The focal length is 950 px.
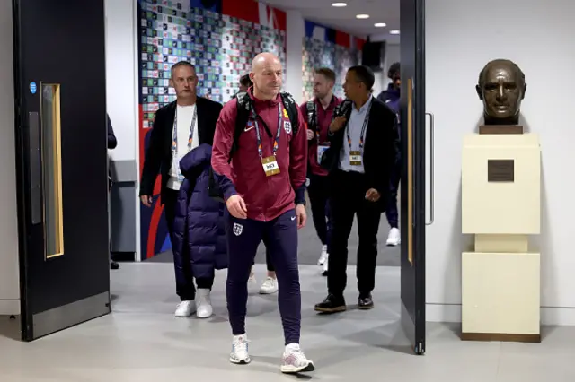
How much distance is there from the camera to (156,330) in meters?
5.90

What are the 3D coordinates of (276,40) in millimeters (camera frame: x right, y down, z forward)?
(-166, -2224, 14000)

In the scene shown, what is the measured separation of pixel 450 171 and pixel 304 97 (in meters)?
10.1

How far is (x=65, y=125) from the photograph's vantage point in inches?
231

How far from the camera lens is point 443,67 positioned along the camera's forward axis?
19.2 feet

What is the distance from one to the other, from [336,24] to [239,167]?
1378 cm

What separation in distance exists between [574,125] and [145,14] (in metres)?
4.35

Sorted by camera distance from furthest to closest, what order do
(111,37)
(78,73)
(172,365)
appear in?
(111,37) → (78,73) → (172,365)

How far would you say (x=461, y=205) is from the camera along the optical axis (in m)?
5.81

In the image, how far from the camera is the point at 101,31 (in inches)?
244

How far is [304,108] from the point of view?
24.6 ft

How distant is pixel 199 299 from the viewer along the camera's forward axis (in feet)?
20.7

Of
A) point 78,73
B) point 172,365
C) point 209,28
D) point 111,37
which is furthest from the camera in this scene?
point 209,28

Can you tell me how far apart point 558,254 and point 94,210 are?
2.96 metres

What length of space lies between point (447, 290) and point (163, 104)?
13.3 ft

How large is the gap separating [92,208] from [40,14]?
4.35 ft

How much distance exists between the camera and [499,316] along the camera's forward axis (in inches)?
216

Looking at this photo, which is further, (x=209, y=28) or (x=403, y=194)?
(x=209, y=28)

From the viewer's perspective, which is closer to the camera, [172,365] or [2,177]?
[172,365]

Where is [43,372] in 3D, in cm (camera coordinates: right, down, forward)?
(-128, 95, 496)

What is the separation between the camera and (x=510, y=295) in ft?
17.9

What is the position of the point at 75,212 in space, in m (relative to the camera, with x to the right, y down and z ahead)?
(-1.34, 0.14, 6.00)
